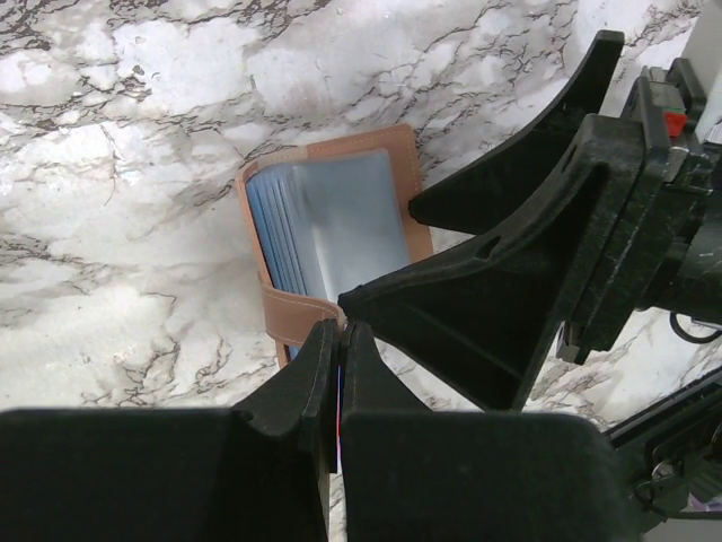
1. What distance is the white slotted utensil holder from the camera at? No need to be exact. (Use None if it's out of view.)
None
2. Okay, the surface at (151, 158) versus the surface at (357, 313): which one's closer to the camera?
The surface at (357, 313).
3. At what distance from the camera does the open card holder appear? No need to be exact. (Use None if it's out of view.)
0.24 meters.
